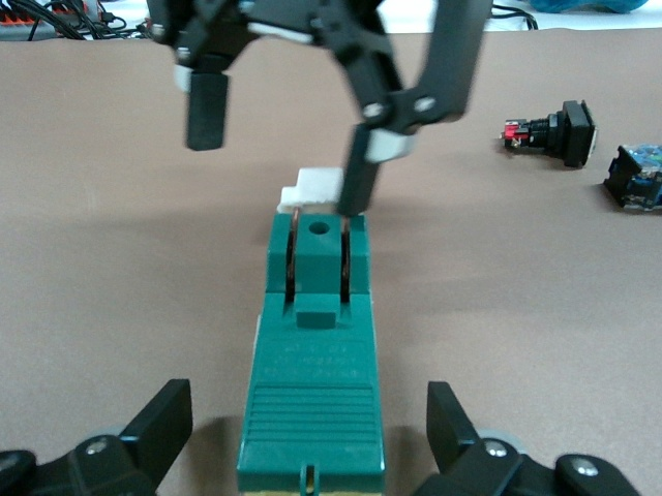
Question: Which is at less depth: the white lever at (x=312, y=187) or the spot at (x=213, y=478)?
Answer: The spot at (x=213, y=478), by the look of it.

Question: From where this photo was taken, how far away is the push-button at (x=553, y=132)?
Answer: About 30.7 cm.

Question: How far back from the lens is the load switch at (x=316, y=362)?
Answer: About 14.1 cm from the camera.

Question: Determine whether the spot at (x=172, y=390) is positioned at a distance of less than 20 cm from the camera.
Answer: Yes

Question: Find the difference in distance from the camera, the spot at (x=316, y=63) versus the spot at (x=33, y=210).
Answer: By about 24.6 cm.

